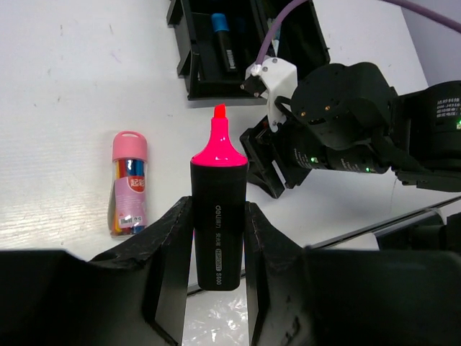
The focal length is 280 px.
Q1. Tell me if the highlighter at (220, 167) would slide into a 4 cm opening without touching the sides.
A1. yes

Q2. Tell me the actual length of the highlighter at (220, 167). Answer in a sentence.
A2. The estimated length of the highlighter at (220, 167) is 9.7 cm.

Q3. How far off is the highlighter at (220, 167) from whoever took this picture? Answer in a sentence.
A3. The camera is separated from the highlighter at (220, 167) by 12.7 cm.

